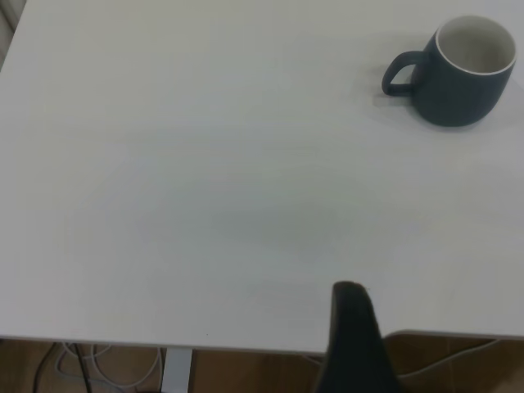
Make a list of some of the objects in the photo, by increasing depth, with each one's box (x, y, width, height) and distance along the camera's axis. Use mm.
dark green mug: [382, 16, 134, 110], 526 mm
black cable: [32, 342, 24, 51], 1213 mm

